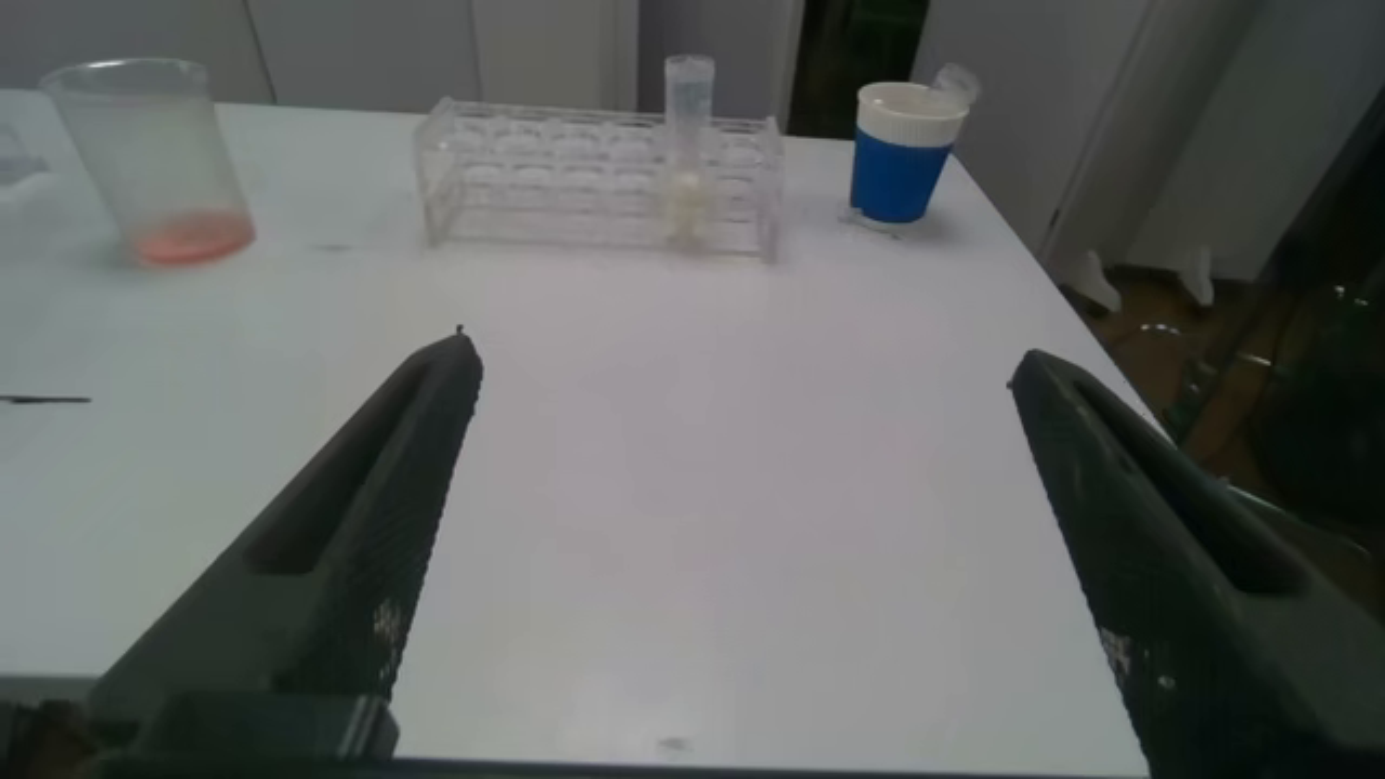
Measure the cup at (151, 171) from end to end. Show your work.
Real span ≈ 12.3 cm
Edge pixels: (118, 61), (180, 266)
Apparent span = √((180 − 118)² + (266 − 61)²) = 214 px
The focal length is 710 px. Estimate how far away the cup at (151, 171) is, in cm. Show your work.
Distance = focal length × real span ÷ apparent span = 710 × 12.3 ÷ 214 = 40.8 cm
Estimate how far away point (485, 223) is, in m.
0.49
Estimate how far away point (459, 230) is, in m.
0.49
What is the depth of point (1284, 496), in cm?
134.1
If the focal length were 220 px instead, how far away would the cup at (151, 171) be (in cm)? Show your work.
Distance = focal length × real span ÷ apparent span = 220 × 12.3 ÷ 214 = 12.6 cm
